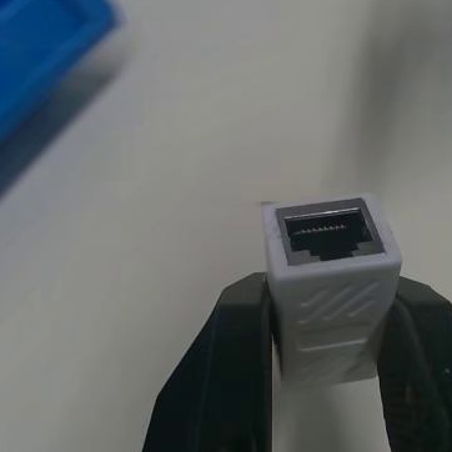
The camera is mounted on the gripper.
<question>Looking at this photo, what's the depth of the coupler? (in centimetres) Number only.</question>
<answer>7.6</answer>
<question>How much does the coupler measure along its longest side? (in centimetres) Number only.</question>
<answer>3.5</answer>
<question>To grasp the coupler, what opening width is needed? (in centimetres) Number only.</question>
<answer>2.0</answer>
